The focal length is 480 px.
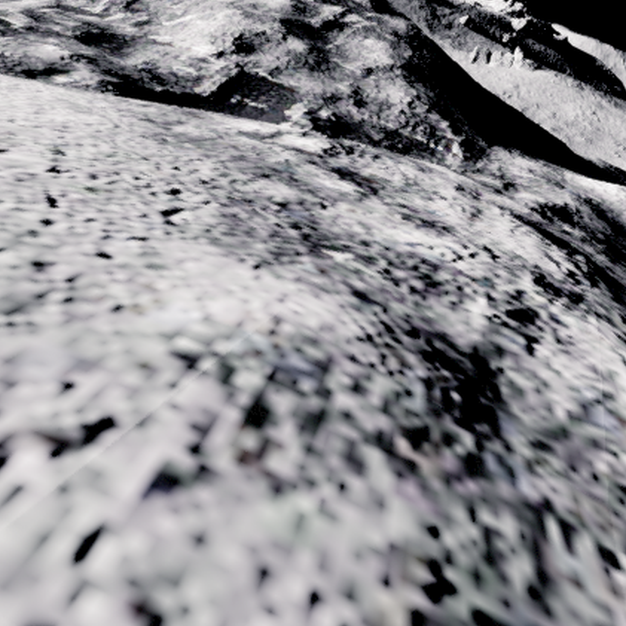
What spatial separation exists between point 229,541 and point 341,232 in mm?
1006

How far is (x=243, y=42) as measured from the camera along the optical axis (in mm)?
3654

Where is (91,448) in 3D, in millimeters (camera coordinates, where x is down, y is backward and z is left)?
(136, -443, 221)

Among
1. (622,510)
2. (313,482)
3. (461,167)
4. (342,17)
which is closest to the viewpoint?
(313,482)

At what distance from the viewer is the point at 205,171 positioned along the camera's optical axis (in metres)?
1.46

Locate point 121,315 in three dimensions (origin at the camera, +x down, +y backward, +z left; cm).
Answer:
(1, -65, 27)

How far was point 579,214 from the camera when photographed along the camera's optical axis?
2407 mm

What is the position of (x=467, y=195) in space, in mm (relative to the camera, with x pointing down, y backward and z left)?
(-448, -2017, -601)

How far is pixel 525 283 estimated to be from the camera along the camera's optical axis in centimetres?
133

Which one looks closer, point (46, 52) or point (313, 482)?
point (313, 482)

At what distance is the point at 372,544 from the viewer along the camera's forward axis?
1.54ft

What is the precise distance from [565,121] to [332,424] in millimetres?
70000

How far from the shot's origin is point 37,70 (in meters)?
2.51

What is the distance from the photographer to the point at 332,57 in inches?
155

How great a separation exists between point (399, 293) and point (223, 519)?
2.43 ft

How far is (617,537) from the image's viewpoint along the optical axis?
2.09 feet

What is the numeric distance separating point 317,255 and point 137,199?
1.39 feet

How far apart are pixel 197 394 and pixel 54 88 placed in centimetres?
210

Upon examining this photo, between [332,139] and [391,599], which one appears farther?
[332,139]

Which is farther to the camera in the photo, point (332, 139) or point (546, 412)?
point (332, 139)

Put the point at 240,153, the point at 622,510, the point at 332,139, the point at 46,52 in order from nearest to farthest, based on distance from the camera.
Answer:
1. the point at 622,510
2. the point at 240,153
3. the point at 332,139
4. the point at 46,52

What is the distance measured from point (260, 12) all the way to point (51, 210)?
3886mm

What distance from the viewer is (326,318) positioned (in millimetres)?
829
